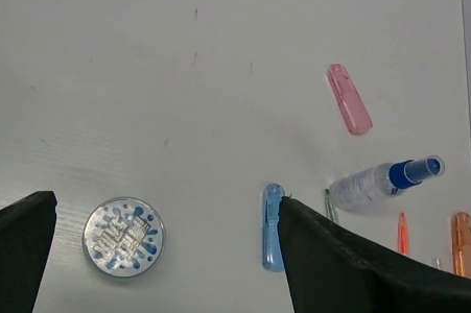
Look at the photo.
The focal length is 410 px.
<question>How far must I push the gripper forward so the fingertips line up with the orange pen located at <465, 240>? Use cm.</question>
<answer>About 13.2 cm along the axis.</answer>
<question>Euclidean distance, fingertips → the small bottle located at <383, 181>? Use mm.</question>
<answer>About 274 mm straight-line.</answer>
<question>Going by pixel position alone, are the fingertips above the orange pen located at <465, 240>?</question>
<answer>Yes.</answer>
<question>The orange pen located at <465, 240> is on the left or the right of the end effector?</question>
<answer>Easy: right.</answer>
